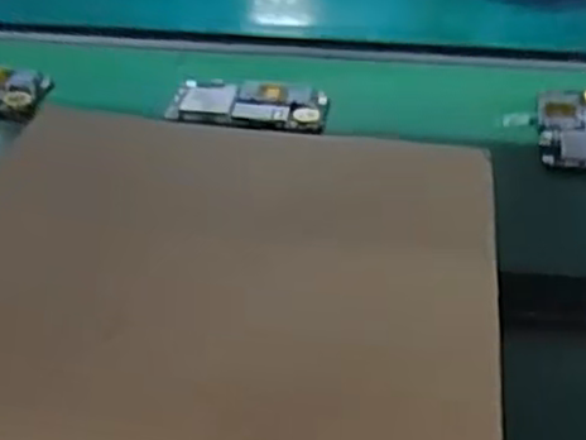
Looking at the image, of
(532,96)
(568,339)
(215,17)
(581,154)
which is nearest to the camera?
(568,339)

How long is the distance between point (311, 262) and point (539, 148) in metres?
0.24

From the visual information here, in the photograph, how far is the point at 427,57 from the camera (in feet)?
2.74

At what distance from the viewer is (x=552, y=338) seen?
1.859ft

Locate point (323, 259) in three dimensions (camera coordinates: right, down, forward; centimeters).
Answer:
(1.7, 2.2, 52.0)

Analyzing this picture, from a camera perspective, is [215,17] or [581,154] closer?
[581,154]

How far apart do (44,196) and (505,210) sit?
0.29 meters

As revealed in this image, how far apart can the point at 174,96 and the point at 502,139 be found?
25.8 cm

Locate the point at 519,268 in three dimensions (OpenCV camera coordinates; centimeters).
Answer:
(13.7, 2.9, 56.3)

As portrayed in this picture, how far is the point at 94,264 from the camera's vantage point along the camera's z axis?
1.614 feet

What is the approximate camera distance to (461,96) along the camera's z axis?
29.87 inches

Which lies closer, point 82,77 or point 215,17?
point 82,77

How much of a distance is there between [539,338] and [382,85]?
0.29m

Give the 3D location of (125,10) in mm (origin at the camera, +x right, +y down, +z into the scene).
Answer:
(-166, -208, 930)

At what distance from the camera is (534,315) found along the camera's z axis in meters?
0.56

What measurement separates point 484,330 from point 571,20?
668mm

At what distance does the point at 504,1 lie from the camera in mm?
1028

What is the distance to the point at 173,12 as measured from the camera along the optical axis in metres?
0.95

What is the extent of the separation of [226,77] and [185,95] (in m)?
0.04

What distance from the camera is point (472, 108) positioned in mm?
733

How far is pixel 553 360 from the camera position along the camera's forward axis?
0.57 meters

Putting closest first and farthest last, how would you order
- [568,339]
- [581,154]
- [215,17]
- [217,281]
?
1. [217,281]
2. [568,339]
3. [581,154]
4. [215,17]

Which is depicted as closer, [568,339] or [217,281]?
[217,281]
